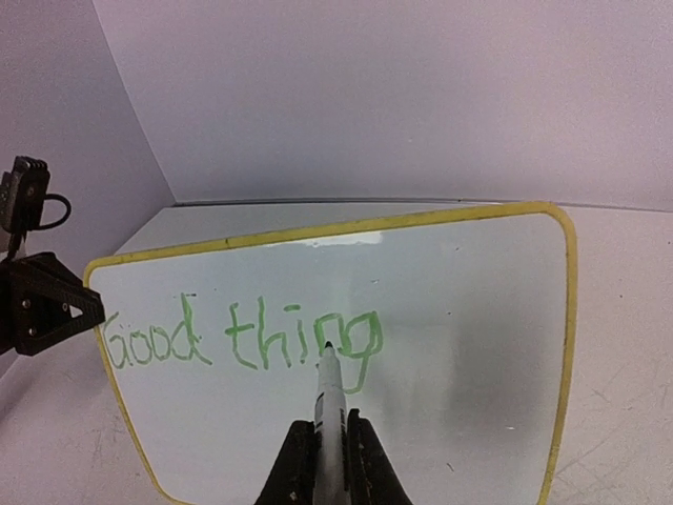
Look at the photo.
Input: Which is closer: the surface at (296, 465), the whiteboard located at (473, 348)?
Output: surface at (296, 465)
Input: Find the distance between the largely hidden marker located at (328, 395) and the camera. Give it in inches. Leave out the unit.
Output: 4.3
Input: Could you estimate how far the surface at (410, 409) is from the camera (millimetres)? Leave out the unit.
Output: 174
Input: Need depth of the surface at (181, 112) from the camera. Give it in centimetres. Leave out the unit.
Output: 70.0
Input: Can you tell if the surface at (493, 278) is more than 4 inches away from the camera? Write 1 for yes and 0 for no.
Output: 1
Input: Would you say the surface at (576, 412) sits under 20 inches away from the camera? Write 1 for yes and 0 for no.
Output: 1
